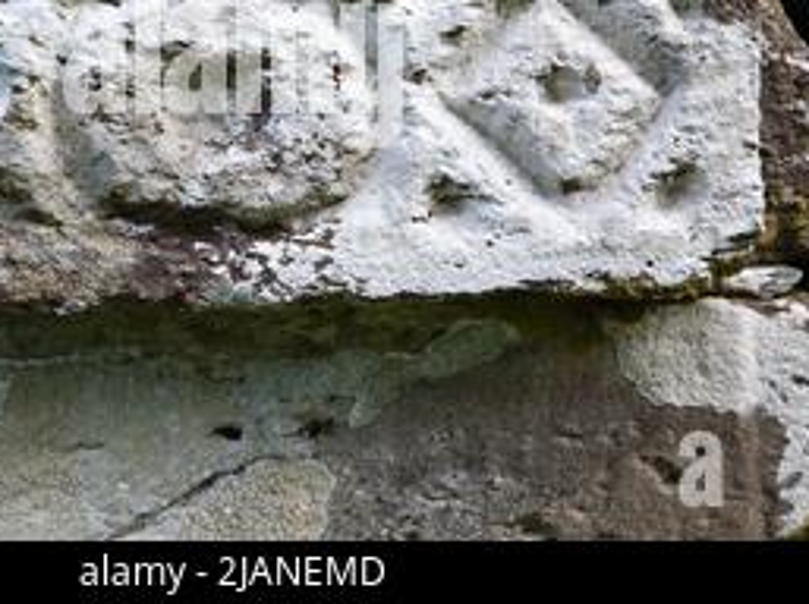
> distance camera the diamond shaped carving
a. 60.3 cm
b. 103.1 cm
b
